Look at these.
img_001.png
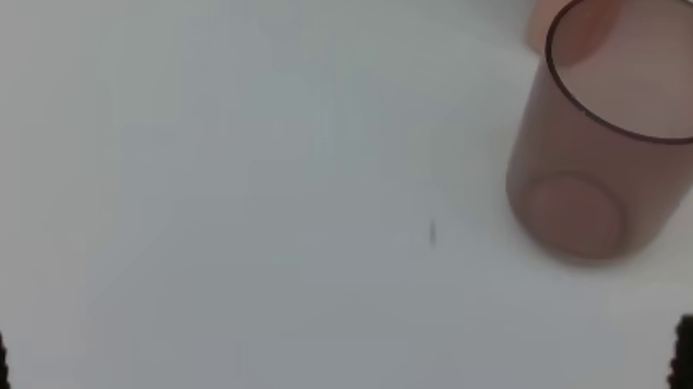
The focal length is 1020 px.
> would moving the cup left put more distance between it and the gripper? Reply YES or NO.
NO
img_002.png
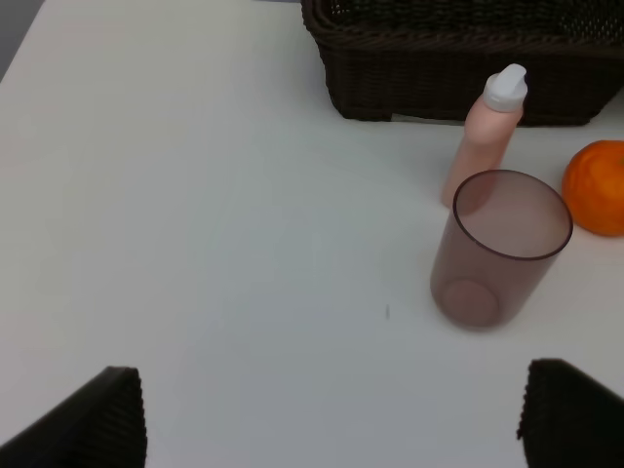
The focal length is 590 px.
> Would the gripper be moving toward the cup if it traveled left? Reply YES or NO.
NO
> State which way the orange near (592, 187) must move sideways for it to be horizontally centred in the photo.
left
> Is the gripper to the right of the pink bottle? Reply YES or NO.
NO
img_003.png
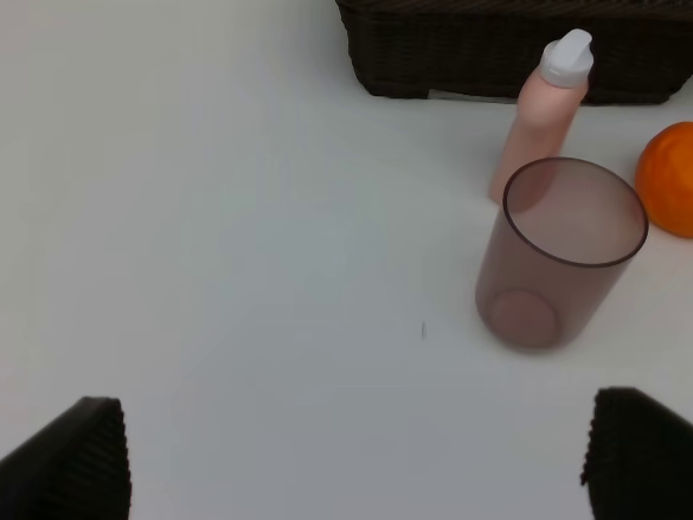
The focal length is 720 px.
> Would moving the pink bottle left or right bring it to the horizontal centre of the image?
left
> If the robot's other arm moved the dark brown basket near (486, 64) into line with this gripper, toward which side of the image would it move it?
left
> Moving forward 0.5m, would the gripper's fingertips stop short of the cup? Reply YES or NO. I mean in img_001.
NO
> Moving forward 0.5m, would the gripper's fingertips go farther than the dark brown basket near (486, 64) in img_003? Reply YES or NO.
YES
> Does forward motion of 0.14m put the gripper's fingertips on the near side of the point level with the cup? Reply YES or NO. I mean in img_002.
YES
